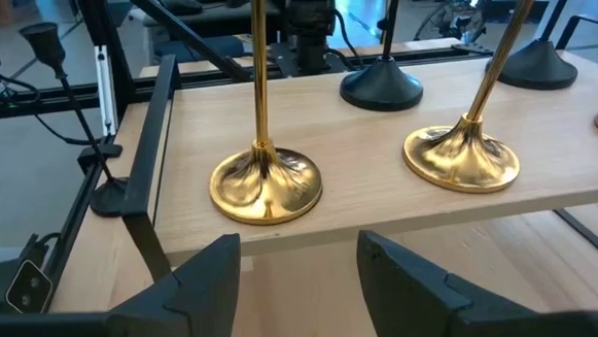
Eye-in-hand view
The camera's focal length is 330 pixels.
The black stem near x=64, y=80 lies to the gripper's left.
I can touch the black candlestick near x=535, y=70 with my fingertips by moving 221 mm right, 51 mm up and 210 mm forward.
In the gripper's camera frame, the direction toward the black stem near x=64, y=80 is up.
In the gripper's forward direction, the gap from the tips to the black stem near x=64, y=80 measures 234 mm.
